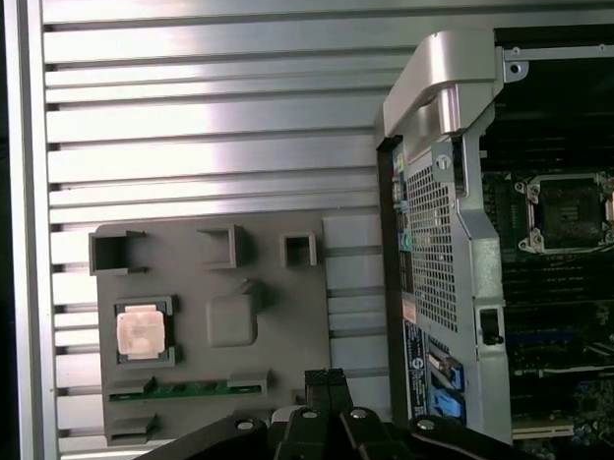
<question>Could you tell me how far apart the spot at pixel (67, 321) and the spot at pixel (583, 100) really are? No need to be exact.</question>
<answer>50 cm</answer>
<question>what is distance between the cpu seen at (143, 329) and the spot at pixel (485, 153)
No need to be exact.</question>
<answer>35 cm</answer>
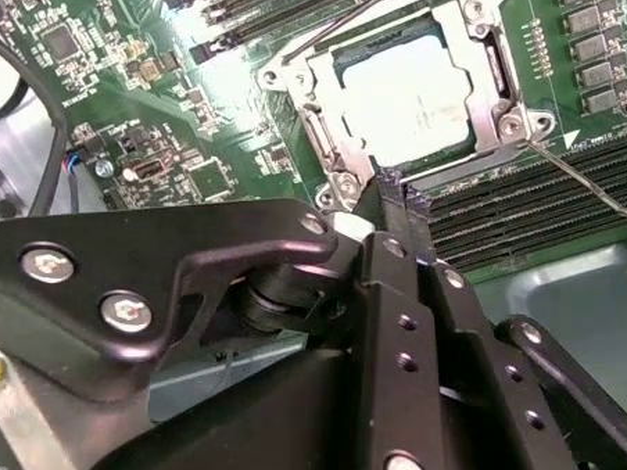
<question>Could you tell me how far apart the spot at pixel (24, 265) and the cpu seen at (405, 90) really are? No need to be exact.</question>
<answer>16 cm</answer>
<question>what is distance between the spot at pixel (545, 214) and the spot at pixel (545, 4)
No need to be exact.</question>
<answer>8 cm</answer>
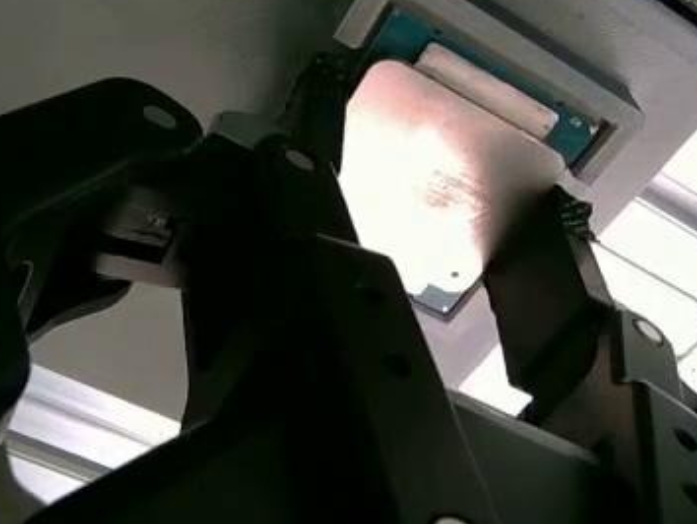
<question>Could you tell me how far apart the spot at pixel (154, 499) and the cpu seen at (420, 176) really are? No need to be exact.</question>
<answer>9 cm</answer>
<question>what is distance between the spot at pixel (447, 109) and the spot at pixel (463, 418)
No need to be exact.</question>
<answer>7 cm</answer>
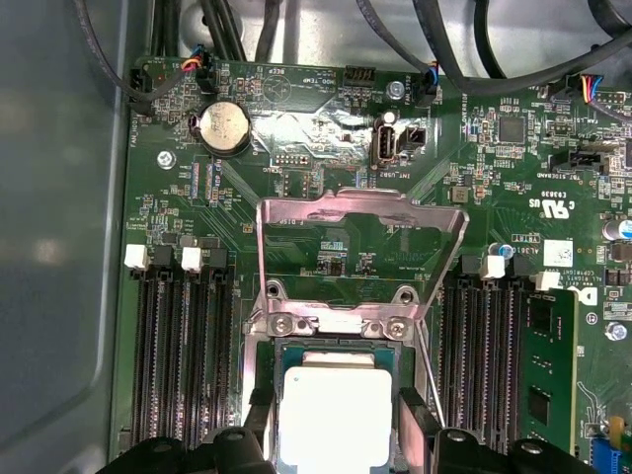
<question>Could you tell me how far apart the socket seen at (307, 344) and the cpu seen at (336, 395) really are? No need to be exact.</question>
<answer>2 cm</answer>
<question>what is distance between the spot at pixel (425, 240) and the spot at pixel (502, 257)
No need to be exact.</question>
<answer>3 cm</answer>
